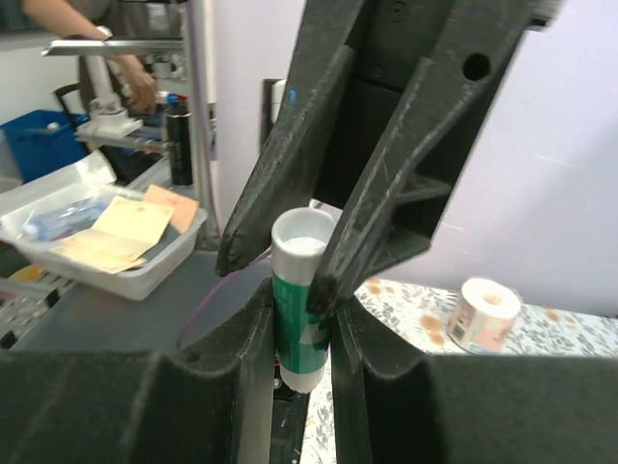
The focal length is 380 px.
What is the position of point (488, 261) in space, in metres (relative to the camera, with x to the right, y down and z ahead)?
(0.418, 0.059, 0.884)

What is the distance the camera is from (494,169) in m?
0.766

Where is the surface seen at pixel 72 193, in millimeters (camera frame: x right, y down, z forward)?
(-538, -97, 855)

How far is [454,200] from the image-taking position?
812mm

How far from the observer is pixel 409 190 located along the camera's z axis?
4.61 inches

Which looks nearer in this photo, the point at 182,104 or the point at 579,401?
the point at 579,401

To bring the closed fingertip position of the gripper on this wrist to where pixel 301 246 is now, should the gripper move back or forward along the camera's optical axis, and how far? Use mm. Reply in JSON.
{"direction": "back", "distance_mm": 48}

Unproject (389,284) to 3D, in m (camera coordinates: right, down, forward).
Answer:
(0.186, 0.112, 0.880)

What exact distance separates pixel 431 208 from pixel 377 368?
87 mm

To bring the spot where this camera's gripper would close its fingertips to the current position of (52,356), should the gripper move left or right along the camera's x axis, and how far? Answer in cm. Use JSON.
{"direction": "left", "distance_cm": 2.1}

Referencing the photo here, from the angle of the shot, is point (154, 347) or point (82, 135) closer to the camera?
point (154, 347)

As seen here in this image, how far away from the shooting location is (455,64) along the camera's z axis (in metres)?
0.105

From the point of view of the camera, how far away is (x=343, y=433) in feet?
0.310

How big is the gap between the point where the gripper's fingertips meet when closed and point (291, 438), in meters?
0.500

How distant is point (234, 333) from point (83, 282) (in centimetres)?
82.4

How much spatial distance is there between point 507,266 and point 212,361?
3.107ft

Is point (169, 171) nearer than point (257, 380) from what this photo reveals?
No

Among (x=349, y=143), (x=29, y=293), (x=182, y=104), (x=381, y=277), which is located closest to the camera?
(x=349, y=143)

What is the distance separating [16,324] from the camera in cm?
67.8

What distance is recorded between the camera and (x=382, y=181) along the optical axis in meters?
0.093

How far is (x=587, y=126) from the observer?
698 millimetres

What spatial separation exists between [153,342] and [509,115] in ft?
2.556

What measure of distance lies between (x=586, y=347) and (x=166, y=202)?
3.154ft

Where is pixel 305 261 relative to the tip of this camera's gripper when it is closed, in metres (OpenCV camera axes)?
(0.000, -0.013, -0.052)

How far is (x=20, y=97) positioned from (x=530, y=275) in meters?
2.638

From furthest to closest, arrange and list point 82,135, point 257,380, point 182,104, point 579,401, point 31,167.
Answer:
point 31,167
point 82,135
point 182,104
point 257,380
point 579,401

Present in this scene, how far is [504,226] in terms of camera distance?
83.1 cm
